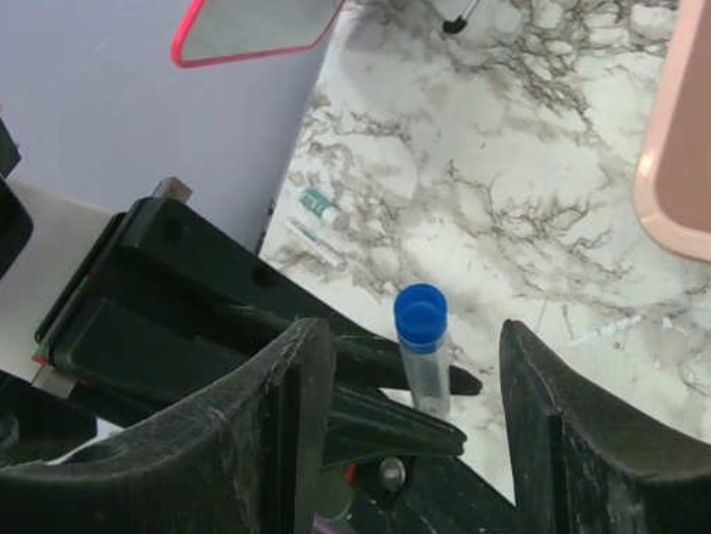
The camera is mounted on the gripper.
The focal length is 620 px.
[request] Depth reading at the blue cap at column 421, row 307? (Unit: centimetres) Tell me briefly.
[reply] It's 15.2cm away.
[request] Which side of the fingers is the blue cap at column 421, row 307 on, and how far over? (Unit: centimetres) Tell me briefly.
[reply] 0.2cm right or so.
